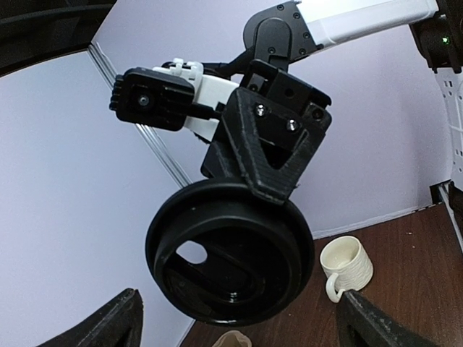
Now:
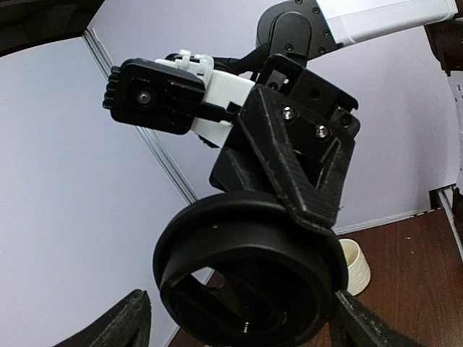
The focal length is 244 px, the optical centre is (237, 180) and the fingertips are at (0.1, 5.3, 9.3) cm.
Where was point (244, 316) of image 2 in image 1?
[229, 287]
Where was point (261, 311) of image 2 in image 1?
[242, 280]
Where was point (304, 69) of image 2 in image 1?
[279, 71]
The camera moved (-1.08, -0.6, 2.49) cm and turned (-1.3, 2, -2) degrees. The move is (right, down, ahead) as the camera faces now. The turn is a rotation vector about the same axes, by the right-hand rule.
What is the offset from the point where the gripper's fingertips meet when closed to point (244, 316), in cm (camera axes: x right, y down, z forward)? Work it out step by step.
Same point in image 1: (229, 287)
Lens distortion: too large to triangulate
Depth by eye: about 9.0 cm
Right of the camera: about 0.3 cm
Down from the camera: about 5.6 cm
From the fingertips = (right, down, depth) - fingertips = (0.3, 5.6, 9.0) - (0.1, 5.3, 9.3) = (0.2, 0.3, -0.3) cm
Between the fingers? yes
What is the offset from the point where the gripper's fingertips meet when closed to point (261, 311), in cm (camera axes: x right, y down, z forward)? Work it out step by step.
Same point in image 1: (242, 280)
Lens distortion: too large to triangulate
Depth by eye: about 8.9 cm
Right of the camera: about 0.9 cm
Down from the camera: about 5.3 cm
From the fingertips = (right, down, depth) - fingertips = (0.9, 5.3, 8.9) - (0.1, 5.3, 9.3) = (0.8, 0.0, -0.4) cm
Between the fingers? yes
